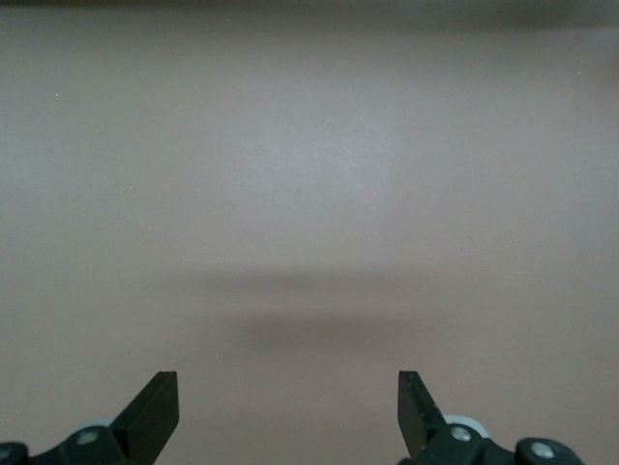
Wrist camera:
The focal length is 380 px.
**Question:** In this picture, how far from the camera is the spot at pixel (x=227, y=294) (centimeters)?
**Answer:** I'd say 56.3 cm.

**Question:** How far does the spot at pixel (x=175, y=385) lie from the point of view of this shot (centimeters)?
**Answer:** It's roughly 15.0 cm from the lens.

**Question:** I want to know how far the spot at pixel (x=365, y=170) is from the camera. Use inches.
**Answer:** The depth is 21.5 in.

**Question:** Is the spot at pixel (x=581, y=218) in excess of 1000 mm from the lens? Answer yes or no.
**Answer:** No.

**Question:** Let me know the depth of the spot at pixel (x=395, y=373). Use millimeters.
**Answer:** That's 568 mm.

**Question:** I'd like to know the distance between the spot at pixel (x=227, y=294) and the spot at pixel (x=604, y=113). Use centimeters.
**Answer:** Around 60.8 cm.

